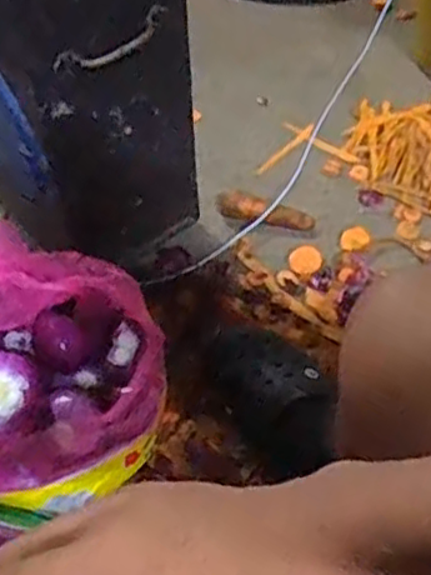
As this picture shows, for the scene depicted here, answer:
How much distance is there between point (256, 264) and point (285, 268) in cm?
4.0

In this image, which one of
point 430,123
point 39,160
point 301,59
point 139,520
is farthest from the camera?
point 301,59

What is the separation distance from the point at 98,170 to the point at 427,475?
640 millimetres

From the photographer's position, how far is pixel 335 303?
3.309 feet

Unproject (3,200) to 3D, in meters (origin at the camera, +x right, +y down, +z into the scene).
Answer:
(-0.311, -0.127, 1.117)

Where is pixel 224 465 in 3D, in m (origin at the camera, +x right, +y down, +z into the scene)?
(0.010, 0.196, 0.865)

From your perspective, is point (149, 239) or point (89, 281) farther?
point (149, 239)

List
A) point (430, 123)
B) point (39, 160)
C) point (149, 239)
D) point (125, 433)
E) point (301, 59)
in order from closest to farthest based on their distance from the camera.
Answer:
point (125, 433) → point (39, 160) → point (149, 239) → point (430, 123) → point (301, 59)

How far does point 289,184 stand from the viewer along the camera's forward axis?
45.24 inches

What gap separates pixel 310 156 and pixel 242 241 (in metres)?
0.192

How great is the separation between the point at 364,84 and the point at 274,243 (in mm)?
494

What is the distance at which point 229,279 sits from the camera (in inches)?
41.16

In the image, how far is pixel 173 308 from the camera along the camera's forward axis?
3.327ft

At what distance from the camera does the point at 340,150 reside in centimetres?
118.9

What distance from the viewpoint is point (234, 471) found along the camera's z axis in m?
0.864

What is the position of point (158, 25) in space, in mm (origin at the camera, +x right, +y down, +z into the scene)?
(-60, -273, 788)

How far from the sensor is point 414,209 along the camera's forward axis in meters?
1.115

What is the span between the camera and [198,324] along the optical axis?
99.0 cm

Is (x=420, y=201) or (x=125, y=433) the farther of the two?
(x=420, y=201)

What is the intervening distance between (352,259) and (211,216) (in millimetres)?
208

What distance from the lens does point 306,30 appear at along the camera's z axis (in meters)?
1.330

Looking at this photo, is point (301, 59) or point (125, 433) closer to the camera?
point (125, 433)

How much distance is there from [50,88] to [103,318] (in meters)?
0.252
